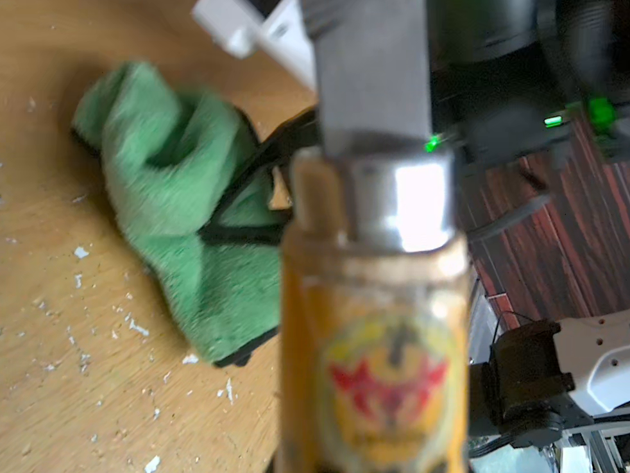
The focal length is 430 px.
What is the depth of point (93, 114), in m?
0.218
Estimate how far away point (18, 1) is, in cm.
23.2
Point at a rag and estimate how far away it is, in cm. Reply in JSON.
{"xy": [171, 142], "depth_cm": 22.0}
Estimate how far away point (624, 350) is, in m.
0.335
